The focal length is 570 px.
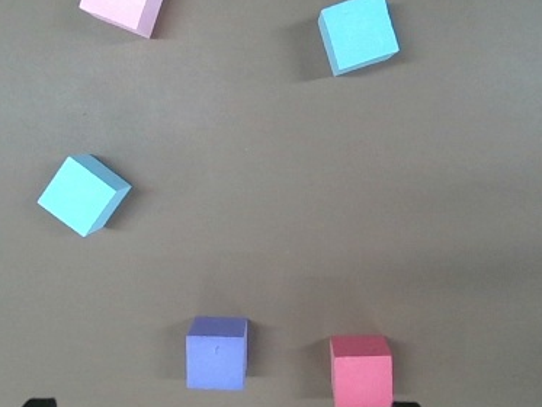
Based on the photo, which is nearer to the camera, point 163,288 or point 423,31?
point 423,31

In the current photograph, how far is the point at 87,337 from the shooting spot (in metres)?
0.649

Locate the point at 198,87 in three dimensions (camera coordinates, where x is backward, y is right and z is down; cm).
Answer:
(-61.1, -7.9, -12.4)

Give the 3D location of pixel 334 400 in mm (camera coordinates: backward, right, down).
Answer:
(-588, 67, 208)

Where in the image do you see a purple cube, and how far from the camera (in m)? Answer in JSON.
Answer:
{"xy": [217, 352], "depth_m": 0.586}

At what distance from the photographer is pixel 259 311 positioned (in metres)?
0.640

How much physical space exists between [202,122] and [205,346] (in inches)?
9.44

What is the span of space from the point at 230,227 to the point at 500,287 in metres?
0.309

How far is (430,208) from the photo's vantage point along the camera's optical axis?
0.621m

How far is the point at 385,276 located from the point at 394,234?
0.159ft

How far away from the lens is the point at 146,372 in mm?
653

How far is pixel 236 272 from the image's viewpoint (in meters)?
0.635

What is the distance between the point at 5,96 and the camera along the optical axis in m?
0.617

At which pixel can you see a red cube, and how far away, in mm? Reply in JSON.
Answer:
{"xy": [362, 369], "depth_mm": 582}

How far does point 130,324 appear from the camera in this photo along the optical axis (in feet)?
2.119

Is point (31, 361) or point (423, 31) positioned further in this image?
point (31, 361)

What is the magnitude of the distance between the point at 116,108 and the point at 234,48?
0.144 meters

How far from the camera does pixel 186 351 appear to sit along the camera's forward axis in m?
0.586
